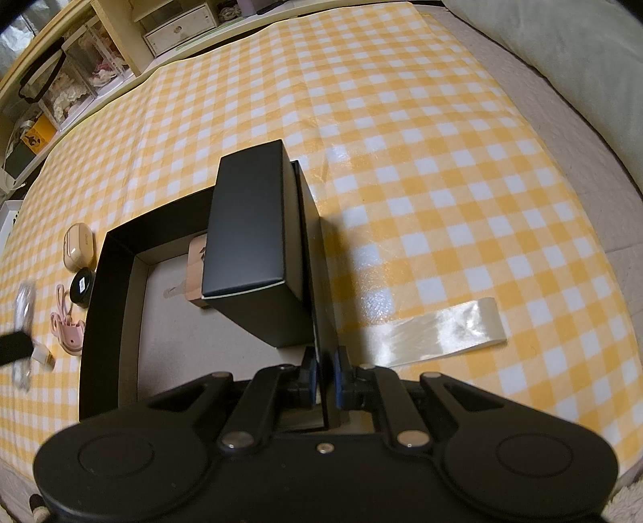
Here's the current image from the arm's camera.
### Say the depth of the surface at <438, 462>. Report lengths in mm. Leave out the unit.
48

### Find the distance between the surface at <240, 311> and the camera. Report lengths in mm. Leave out the unit.
143

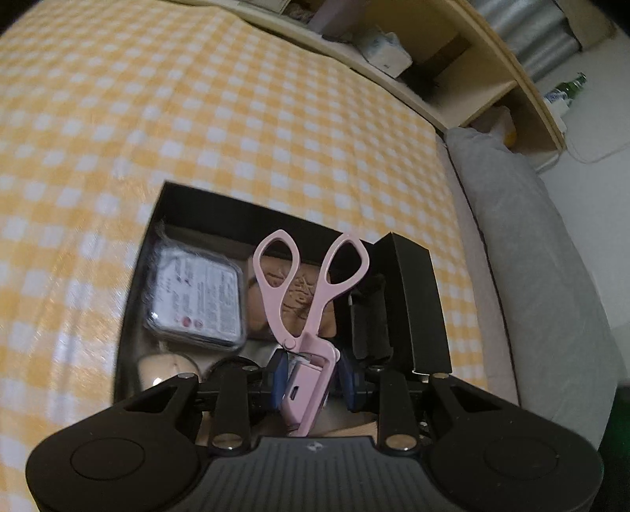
### Say the depth of the surface at <227, 232>. Report lengths in mm. Leave out the unit.
210

### Find the distance between the surface at <174, 92> and the camera. Report lengths in mm. Leave out the unit.
251

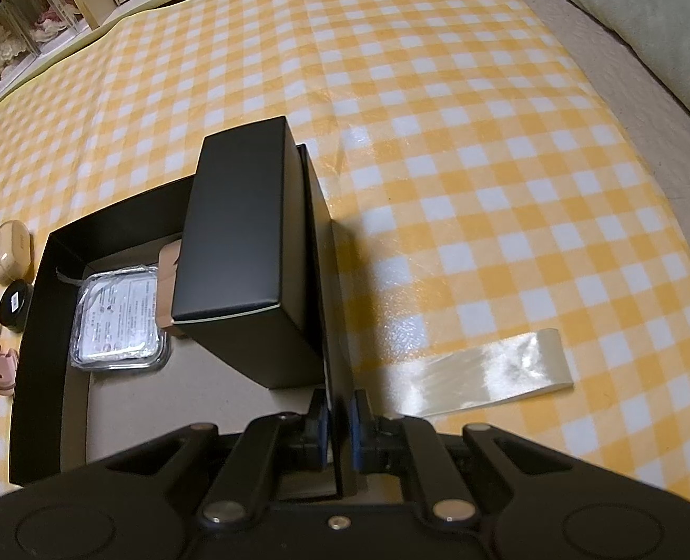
### Say the depth of the surface at <274, 261>. Report lengths in mm. Leave out the unit.
130

### Find the distance between the surface at <381, 194> and the camera. Report lengths in mm. Leave out the unit.
257

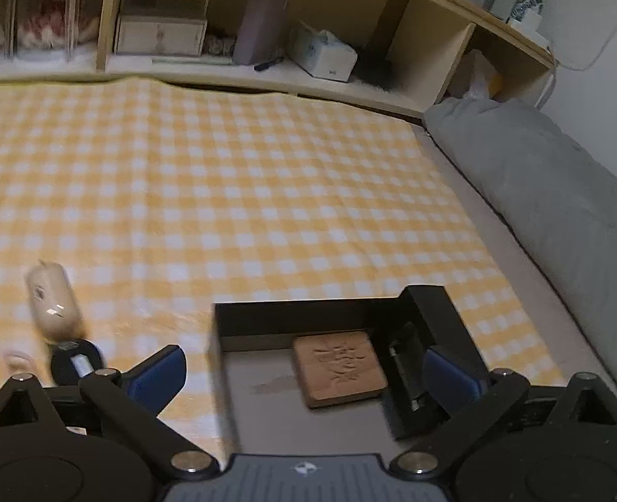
### Say the depth of the surface at <320, 149>. Report lengths in mm. Leave out the unit.
584

### Find the distance between the surface at <73, 12> and the camera. Report lengths in mm. Leave out the unit.
464

